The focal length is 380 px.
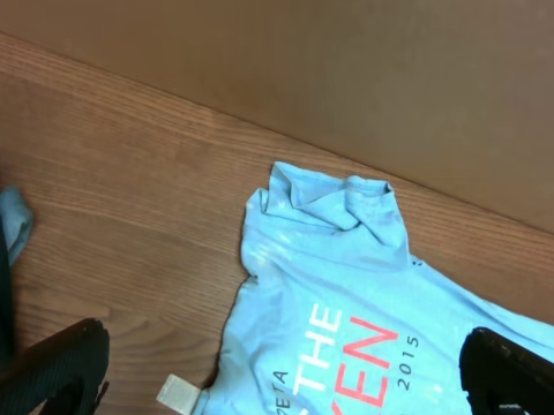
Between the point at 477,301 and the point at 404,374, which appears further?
the point at 477,301

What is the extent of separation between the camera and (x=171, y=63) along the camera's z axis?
16.01 inches

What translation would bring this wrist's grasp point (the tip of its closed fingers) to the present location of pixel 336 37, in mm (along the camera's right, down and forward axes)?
(48, -177, 217)

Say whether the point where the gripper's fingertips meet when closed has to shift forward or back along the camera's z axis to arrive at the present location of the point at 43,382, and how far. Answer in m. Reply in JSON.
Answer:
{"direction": "back", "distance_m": 0.023}

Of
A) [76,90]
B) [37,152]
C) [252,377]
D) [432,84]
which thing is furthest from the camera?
[76,90]

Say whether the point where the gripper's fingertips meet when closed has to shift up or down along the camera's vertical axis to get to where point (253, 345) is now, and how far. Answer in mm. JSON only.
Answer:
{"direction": "down", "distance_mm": 110}

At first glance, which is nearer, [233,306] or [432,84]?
[432,84]

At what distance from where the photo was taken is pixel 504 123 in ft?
1.14

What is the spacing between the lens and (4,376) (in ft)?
0.21

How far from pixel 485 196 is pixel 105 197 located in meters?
0.46

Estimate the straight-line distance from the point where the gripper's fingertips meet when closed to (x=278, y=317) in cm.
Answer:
32.0

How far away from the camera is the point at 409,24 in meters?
0.28

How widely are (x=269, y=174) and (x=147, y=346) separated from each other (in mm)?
228

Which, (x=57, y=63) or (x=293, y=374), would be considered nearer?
(x=293, y=374)

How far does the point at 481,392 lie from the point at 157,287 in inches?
13.89

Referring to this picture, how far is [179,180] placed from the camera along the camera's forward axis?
43.0 cm

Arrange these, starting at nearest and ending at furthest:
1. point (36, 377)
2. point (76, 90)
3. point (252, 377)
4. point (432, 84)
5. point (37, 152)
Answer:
point (36, 377) → point (432, 84) → point (252, 377) → point (37, 152) → point (76, 90)

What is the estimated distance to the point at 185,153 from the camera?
440mm

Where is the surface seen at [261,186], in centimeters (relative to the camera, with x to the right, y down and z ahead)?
(-1.8, -2.5, 44.6)

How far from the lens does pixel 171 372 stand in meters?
0.37

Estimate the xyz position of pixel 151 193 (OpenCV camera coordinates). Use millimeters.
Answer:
(-138, -16, 419)

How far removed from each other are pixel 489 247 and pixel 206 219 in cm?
36.5

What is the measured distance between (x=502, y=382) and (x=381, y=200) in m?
0.39

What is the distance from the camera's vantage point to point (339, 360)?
40.3 centimetres

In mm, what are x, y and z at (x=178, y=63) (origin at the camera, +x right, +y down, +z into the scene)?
(-105, -154, 403)

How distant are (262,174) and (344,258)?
139mm

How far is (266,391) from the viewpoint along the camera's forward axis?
380mm
